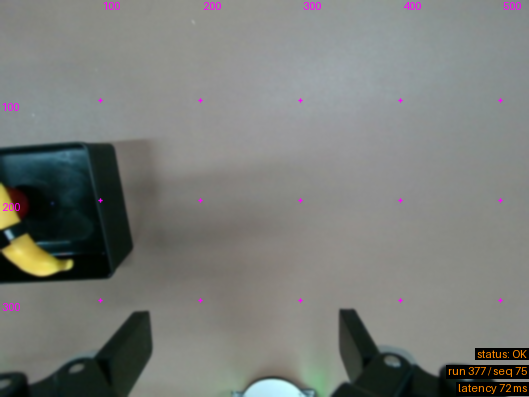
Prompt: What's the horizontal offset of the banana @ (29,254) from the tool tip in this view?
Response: 33cm left

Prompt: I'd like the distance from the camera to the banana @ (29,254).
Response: 45cm

